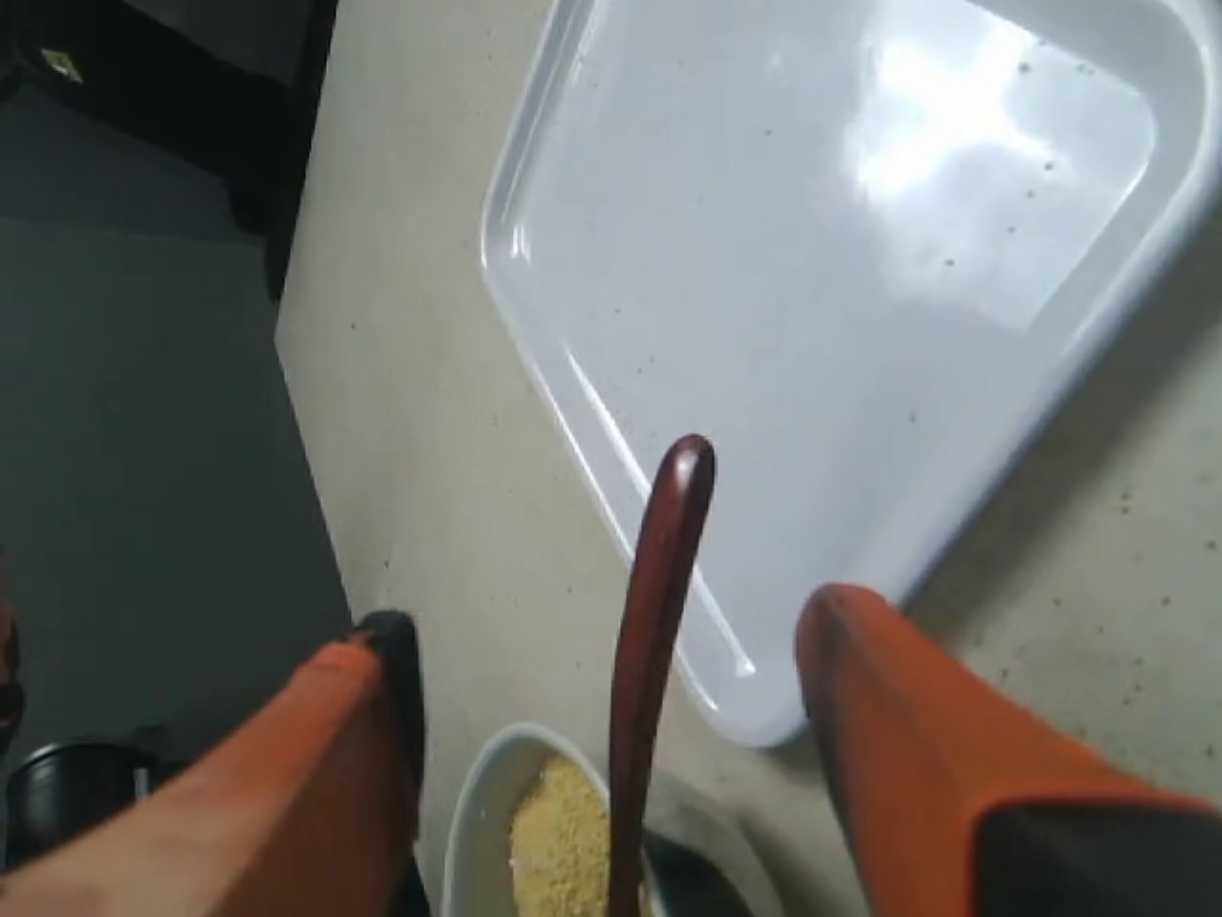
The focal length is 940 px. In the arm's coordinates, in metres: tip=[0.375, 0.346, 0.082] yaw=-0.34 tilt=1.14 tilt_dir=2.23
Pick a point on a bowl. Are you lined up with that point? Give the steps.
Bowl: pixel (474, 818)
Going straight down, the gripper lands at: (1087, 662)
Gap right in the picture ≈ -0.159 m
Gap up in the picture ≈ -0.056 m
Picture right, in the arm's axes = (cos(yaw), sin(yaw)) = (cos(-0.34), sin(-0.34)) = (0.943, -0.333)
Picture up, in the arm's axes = (-sin(yaw), cos(yaw)) = (0.333, 0.943)
Move = gap right · picture right + gap up · picture up = -0.159 · (0.943, -0.333) + (-0.056) · (0.333, 0.943) = (-0.169, 0.000) m
Goal = tip + move = (0.375, 0.346) + (-0.169, 0.000) = (0.206, 0.346) m
Length of the move = √((-0.169)² + 0.000²) = 0.169 m
Lined up (within 0.02 m)? 0.169 ≥ 0.02, so no
